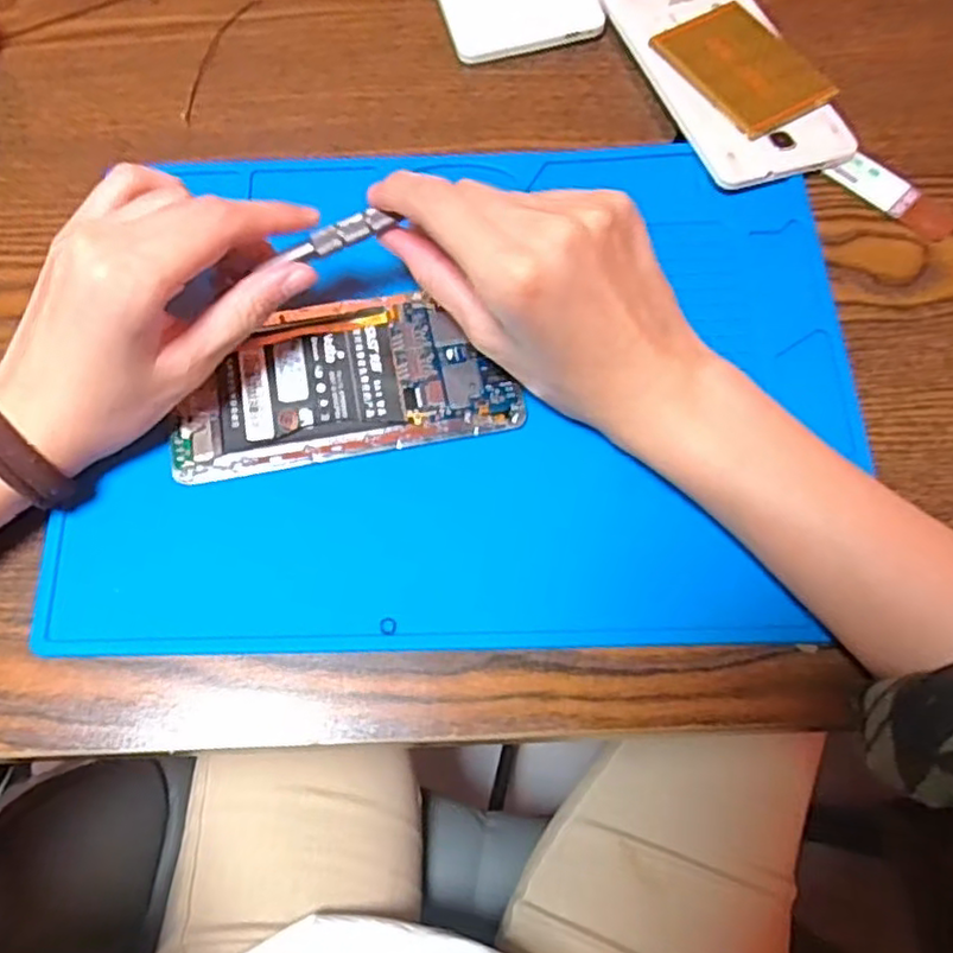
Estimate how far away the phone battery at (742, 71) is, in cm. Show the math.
Edges: (650, 40), (835, 95)
Physical span across the view ≈ 9.1 cm
Span in pixels = √((835 − 650)² + (95 − 40)²) = 193 px
Focal length ≈ 770 px
Distance from the camera = focal length × physical span / span in pixels = 770 × 9.1 / 193 = 36.3 cm
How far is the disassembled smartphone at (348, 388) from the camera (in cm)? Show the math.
Edges: (169, 443), (516, 381)
Physical span across the view ≈ 14.5 cm
Span in pixels = √((516 − 169)² + (443 − 381)²) = 352 px
Distance from the camera = focal length × physical span / span in pixels = 770 × 14.5 / 352 = 31.7 cm
